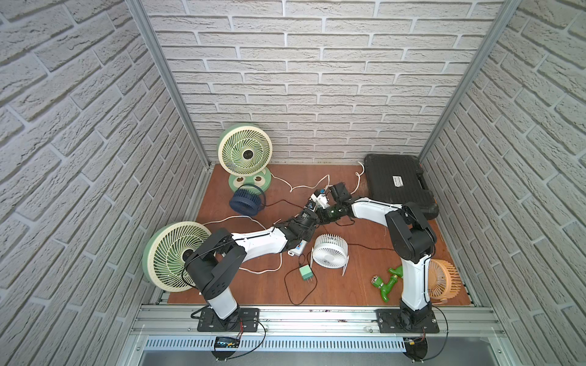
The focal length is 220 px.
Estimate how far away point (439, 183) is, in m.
1.08
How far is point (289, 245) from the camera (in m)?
0.66
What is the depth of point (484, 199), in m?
0.81
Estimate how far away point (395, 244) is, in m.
0.58
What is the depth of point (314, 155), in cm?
122.3
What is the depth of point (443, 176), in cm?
105.1
